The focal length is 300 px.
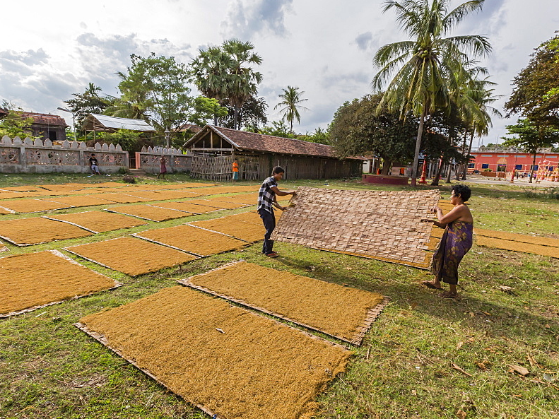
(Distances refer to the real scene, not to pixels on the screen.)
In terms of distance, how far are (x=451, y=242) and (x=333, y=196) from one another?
6.43 feet

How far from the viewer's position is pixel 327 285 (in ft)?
13.7

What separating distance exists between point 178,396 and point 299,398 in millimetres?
870

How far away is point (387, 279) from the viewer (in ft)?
15.0

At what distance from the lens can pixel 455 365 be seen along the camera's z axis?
2605mm

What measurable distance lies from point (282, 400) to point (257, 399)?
0.58ft

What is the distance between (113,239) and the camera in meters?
5.76

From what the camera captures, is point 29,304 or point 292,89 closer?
point 29,304

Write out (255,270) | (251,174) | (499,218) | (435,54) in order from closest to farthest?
1. (255,270)
2. (499,218)
3. (435,54)
4. (251,174)

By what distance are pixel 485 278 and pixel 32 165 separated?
2061 centimetres

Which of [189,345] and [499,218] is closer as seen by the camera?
[189,345]

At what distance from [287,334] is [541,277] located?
4.62 meters

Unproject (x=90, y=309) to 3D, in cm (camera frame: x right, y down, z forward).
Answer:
(-205, 109, 326)

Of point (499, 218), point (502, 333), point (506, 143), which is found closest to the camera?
point (502, 333)

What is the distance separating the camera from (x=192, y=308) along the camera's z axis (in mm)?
3321

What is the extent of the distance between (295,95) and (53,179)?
3189 cm

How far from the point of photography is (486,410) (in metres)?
2.14

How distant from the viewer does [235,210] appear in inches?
377

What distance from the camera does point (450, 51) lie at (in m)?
16.8

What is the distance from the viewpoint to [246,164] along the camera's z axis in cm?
2246

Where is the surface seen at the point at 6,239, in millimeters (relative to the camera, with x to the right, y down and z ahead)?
(-4838, 542, 5349)

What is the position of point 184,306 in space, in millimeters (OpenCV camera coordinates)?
(-1075, 1095, 3358)

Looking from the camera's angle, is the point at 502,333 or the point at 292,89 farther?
the point at 292,89
